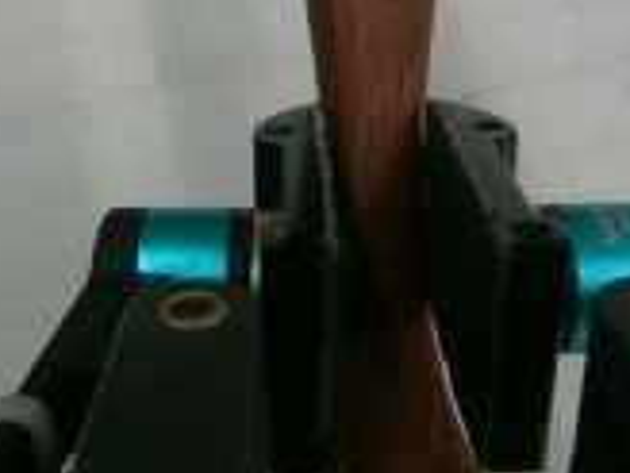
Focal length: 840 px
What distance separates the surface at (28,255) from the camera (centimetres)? 16.4 centimeters
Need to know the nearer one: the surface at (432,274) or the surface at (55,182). the surface at (432,274)
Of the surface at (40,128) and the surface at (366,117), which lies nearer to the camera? the surface at (366,117)
